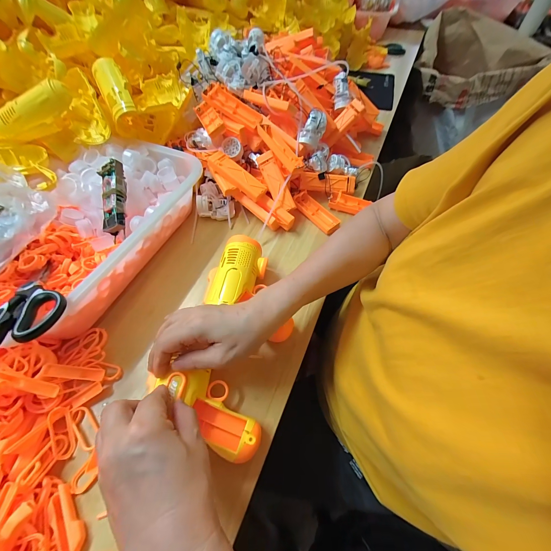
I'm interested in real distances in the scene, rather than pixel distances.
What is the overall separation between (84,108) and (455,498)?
676mm

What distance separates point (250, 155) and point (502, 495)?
1.675ft

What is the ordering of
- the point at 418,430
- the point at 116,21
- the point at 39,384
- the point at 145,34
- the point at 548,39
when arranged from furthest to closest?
the point at 548,39 → the point at 145,34 → the point at 116,21 → the point at 39,384 → the point at 418,430

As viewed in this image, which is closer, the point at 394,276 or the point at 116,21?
the point at 394,276

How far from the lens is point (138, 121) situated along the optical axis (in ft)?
1.67

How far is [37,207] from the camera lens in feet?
1.17

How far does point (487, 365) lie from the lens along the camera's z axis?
0.533ft

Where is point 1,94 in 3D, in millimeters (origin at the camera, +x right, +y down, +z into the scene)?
(-483, -318, 453)

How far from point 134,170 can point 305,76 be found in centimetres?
36.1

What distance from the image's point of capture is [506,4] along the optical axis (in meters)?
0.99

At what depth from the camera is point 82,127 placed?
0.44 m

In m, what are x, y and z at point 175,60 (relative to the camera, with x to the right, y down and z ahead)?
(-0.219, -0.469, 0.562)

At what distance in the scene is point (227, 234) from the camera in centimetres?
46.8

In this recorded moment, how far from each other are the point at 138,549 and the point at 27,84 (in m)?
0.70

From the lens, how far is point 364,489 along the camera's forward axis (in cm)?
36.3

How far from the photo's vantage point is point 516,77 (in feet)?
3.00

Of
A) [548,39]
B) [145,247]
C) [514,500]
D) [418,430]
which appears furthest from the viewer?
[548,39]

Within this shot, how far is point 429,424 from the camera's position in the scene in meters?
0.18

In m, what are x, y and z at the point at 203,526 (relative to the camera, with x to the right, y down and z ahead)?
(-0.044, 0.154, 0.157)

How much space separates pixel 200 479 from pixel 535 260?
10.23 inches

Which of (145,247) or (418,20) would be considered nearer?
(145,247)

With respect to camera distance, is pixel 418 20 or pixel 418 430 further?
pixel 418 20

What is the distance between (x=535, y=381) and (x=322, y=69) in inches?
22.85
